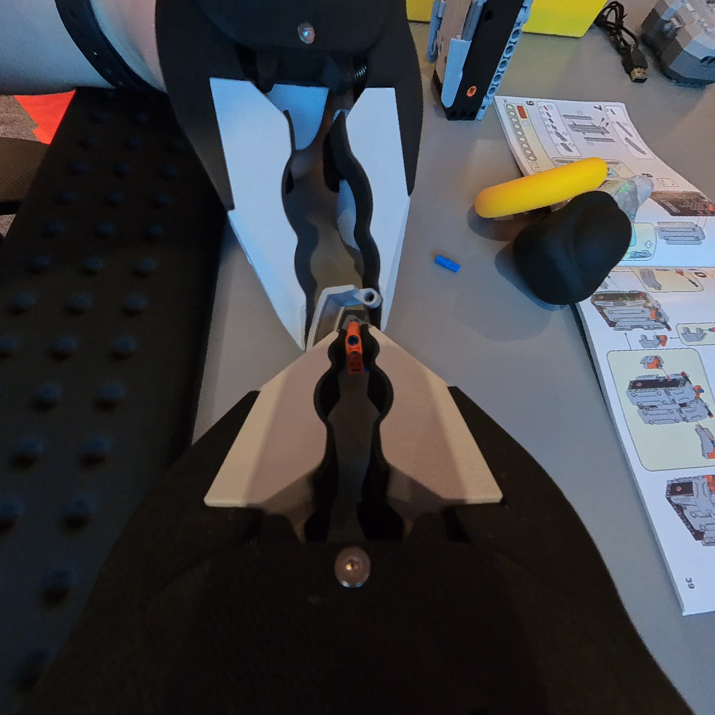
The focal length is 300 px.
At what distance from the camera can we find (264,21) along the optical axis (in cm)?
10.0

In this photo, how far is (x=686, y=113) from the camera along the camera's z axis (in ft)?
0.927

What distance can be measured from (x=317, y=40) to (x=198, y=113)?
0.050m

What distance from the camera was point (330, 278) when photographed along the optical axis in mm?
180

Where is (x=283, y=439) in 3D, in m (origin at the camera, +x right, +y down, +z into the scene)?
(-0.019, 0.021, 0.078)

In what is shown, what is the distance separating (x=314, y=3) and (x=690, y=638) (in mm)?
293

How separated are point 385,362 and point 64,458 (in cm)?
12.8

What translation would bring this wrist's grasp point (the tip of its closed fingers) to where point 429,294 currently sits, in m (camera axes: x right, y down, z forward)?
(0.046, -0.025, 0.030)

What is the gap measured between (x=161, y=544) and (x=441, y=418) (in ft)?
0.227

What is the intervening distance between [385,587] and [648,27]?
55.2 cm

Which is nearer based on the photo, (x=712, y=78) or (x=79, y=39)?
(x=79, y=39)

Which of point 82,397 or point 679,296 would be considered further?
point 679,296

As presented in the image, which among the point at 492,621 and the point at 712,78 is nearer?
the point at 492,621

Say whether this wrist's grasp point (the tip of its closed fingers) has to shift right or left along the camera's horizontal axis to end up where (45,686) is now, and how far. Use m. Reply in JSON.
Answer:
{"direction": "left", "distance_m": 0.041}

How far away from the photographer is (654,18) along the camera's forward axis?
307 millimetres

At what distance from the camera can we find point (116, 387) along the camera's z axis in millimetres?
126

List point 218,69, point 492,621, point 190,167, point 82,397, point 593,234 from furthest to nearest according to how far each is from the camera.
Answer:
point 190,167 → point 593,234 → point 82,397 → point 218,69 → point 492,621

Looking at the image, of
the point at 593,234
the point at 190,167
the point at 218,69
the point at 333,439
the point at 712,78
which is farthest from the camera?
the point at 712,78

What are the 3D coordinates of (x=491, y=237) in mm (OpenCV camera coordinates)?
(92, -82, 205)

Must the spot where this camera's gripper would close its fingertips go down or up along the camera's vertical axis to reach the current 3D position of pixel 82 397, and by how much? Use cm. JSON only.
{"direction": "down", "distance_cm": 3.0}

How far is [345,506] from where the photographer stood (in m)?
0.137

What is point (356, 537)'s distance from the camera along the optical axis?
0.436 ft

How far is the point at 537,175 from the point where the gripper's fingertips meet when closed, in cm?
12.7

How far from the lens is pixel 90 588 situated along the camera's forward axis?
0.102 m

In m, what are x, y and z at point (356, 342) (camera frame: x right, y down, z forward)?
(-0.001, -0.007, 0.131)

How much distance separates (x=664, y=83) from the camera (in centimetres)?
29.8

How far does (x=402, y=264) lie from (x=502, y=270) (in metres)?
0.066
